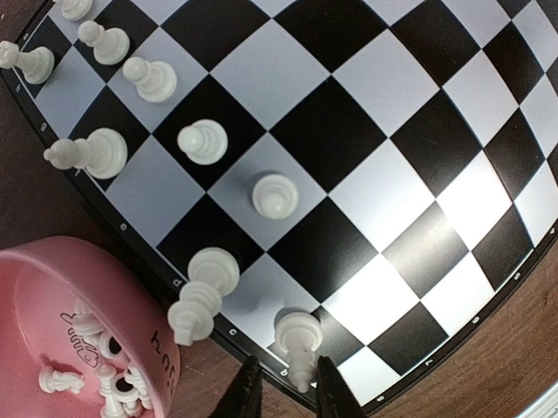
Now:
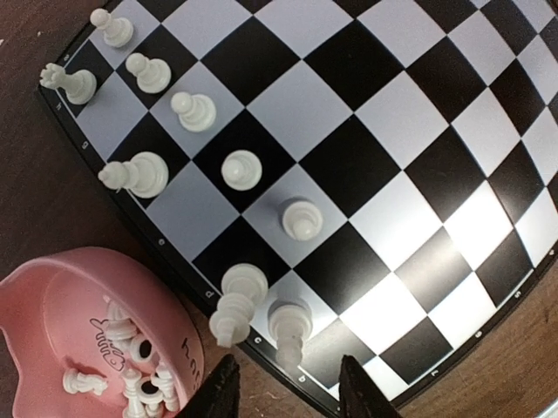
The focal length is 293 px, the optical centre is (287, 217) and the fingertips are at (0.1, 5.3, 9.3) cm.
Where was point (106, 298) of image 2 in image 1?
[71, 291]
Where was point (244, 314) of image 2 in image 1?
[206, 306]
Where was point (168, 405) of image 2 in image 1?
[145, 403]
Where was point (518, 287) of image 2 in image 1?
[517, 269]
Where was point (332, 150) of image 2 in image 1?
[307, 116]
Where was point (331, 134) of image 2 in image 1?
[306, 98]
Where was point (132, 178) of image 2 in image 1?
[84, 156]
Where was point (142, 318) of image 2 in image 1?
[104, 312]
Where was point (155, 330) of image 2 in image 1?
[118, 324]
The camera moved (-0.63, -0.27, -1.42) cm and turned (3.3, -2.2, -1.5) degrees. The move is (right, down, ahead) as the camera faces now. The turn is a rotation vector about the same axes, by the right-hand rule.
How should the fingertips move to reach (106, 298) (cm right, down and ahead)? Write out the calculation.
In image 1: (71, 291)
Lens distortion: too large to triangulate
Estimated depth: about 12.9 cm
Right of the camera: about -9.4 cm
Down from the camera: about 4.2 cm
Offset = (right, down, depth) - fingertips = (-9.4, 4.2, 12.9) - (0.1, 5.3, 9.3) = (-9.5, -1.1, 3.6) cm
Is that point where the fingertips would close? no
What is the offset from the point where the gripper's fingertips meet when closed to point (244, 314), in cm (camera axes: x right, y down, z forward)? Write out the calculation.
In image 1: (206, 306)
Lens distortion: small
Without the rotation = (206, 306) rotated by (-3.3, 2.2, 1.5) degrees = (214, 322)
Shift in x = 214 - 244 = -30 px
Pixels from centre = 214 - 287 = -73 px
Depth = (focal length * move right - pixels from centre * move ahead) / shift = (293 * (-0.63) - (-73) * (-1.42)) / (-30) = (-184.59 - 103.66) / (-30) = -288.25 / (-30) = 9.6 cm
Right of the camera = (x - centre x) * depth / focal length = (244 - 287) * 9.6 / 293 = -1.4 cm
Down from the camera = (y - centre y) * depth / focal length = (314 - 217) * 9.6 / 293 = 3.2 cm
Offset = (right, down, depth) - fingertips = (-1.4, 3.2, 9.6) - (0.1, 5.3, 9.3) = (-1.5, -2.1, 0.3) cm
Is that point where the fingertips would close? maybe
